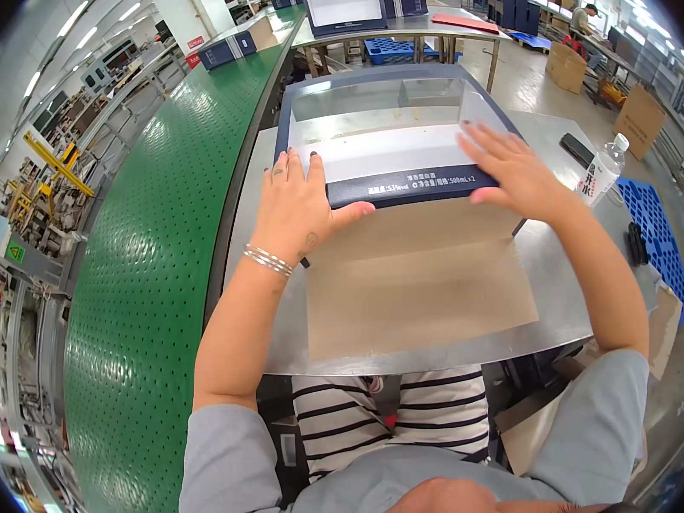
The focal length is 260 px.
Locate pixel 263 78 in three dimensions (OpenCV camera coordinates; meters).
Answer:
(-0.326, -0.744, 0.873)

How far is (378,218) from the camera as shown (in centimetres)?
42.8

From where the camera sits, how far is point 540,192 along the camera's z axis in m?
0.242

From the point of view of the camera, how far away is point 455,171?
297 mm

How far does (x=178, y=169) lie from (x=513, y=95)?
106.64 inches

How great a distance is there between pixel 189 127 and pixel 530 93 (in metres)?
2.852

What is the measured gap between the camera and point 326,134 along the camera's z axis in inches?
23.84

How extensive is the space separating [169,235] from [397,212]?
0.550 metres

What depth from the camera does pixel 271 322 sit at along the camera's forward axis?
0.286m

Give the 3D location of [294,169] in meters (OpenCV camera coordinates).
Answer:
(-0.061, -0.112, 0.320)

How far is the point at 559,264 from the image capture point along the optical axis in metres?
0.368

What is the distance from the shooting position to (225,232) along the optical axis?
52.3 cm

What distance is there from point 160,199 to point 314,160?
0.597 meters

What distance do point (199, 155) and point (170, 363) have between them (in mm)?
600

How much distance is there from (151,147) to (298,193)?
3.366 ft

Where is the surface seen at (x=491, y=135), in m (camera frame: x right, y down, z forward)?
(0.205, -0.167, 0.289)

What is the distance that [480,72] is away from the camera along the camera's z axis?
2067mm

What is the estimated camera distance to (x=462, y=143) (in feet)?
0.982
